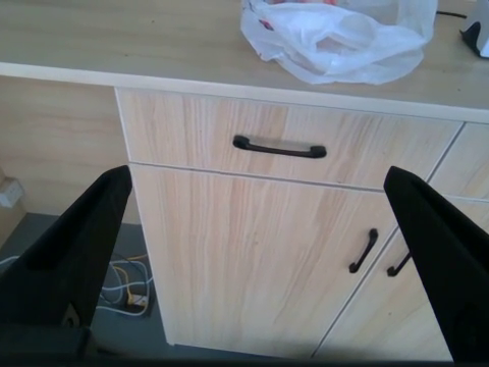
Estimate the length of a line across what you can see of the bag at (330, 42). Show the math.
True size ~ 21.1 cm
Edge pixels: (250, 42), (427, 42)
Apparent size = 427 - 250 = 177 px
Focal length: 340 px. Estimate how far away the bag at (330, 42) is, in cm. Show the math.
Depth = focal length * true size / apparent size = 340 * 21.1 / 177 = 40.5 cm
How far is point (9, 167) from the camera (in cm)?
121.3
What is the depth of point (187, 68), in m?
0.423
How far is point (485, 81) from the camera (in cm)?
45.3
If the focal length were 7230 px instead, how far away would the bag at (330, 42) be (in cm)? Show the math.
Depth = focal length * true size / apparent size = 7230 * 21.1 / 177 = 861.9 cm
